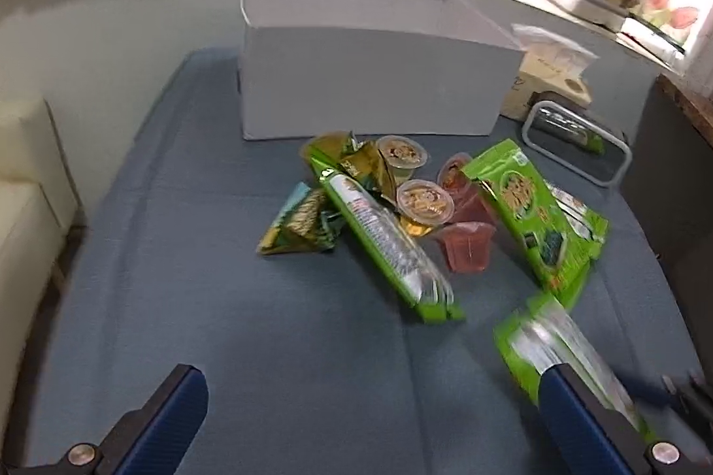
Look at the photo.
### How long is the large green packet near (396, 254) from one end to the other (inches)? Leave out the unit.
6.0

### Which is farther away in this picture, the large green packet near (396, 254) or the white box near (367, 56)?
white box

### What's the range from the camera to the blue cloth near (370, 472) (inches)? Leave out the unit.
8.3

